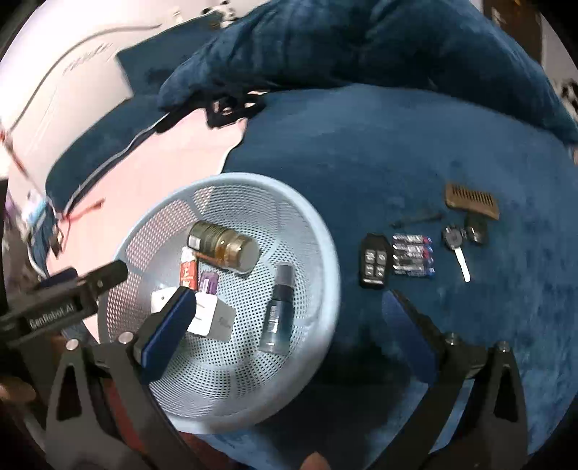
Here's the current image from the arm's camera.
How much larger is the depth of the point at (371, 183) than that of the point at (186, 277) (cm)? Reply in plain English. In this image, the point at (371, 183) is behind the point at (186, 277) by roughly 3.8cm.
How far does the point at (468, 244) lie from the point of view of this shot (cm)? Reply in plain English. The camera sees the point at (468, 244) at a depth of 19.9cm.
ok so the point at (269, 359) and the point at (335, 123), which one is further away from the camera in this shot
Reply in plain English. Depth comparison of the point at (269, 359) and the point at (335, 123): the farther is the point at (335, 123).
